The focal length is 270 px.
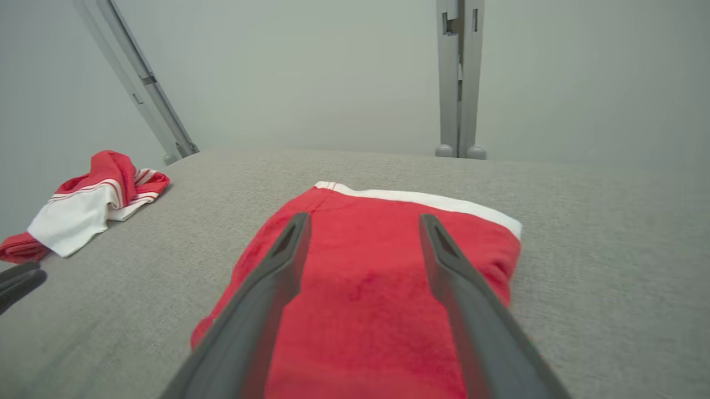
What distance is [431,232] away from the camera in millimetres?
94

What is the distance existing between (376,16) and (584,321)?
0.586 m

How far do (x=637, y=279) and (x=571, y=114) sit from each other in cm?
43.7

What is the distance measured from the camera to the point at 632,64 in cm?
40.9

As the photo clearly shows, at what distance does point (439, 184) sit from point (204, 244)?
10.19 inches

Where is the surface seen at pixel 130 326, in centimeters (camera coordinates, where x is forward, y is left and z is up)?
(22.4, 19.0, -10.9)

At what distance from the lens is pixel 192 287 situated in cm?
24.3

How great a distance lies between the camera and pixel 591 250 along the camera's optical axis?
19.2 cm

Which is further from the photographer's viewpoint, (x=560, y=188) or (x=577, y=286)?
(x=560, y=188)

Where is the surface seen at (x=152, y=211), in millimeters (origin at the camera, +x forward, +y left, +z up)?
(378, 284, -18)

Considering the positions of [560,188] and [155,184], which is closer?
[560,188]

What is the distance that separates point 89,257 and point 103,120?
0.731 metres

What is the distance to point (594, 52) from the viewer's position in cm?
42.3

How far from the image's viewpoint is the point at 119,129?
851 mm

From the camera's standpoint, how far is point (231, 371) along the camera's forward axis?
5.4 cm

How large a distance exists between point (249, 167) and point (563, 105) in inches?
22.10

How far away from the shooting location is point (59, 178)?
73.7cm

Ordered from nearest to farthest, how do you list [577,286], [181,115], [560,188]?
[577,286] < [560,188] < [181,115]

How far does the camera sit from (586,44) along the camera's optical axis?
421 mm

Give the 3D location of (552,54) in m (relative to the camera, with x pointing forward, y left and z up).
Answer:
(0.450, -0.334, 0.245)

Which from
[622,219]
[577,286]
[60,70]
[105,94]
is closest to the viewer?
[577,286]

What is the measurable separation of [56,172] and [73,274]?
0.683 m

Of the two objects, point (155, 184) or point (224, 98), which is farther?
point (224, 98)
